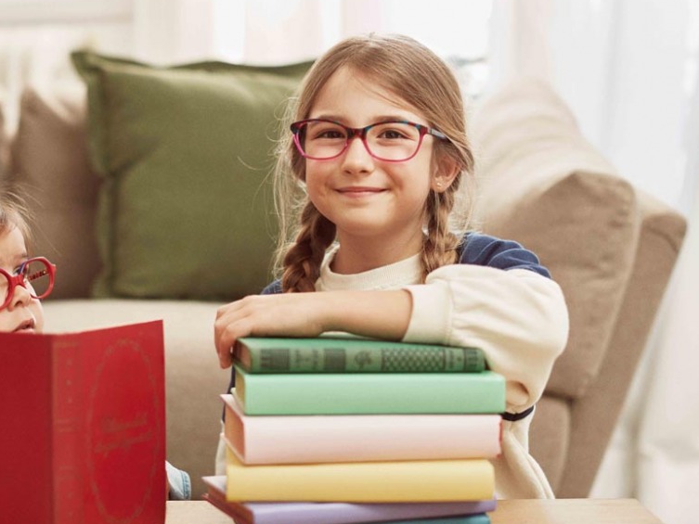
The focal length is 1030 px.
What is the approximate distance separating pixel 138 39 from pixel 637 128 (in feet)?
5.04

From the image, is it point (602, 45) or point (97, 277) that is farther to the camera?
point (602, 45)

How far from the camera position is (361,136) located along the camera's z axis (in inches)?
45.4

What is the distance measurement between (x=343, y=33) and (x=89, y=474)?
234 cm

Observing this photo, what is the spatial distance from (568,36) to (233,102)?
972 mm

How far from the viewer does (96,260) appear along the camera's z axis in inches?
90.5

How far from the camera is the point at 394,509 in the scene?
0.82 m

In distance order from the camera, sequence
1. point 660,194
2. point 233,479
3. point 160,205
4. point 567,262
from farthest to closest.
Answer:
1. point 660,194
2. point 160,205
3. point 567,262
4. point 233,479

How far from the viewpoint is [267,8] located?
305 cm

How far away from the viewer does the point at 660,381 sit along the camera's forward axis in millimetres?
2526

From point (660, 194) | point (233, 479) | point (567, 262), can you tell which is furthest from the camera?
point (660, 194)

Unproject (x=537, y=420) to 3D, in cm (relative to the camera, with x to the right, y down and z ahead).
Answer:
(30, 25, 167)

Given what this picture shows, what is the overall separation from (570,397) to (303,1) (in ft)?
5.57

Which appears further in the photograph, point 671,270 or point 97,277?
point 97,277

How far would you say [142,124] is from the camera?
7.19 feet

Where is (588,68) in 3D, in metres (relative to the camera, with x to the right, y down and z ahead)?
(0.61, -0.50, 2.70)

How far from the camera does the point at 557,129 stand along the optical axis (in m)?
2.11

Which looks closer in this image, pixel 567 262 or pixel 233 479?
pixel 233 479

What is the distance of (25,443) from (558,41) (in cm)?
221

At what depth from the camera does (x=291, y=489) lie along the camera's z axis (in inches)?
31.2

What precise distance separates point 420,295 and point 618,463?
6.09 ft

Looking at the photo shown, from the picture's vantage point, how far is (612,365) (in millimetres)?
1757

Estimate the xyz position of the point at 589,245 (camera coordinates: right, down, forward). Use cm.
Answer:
(38, -3, 165)
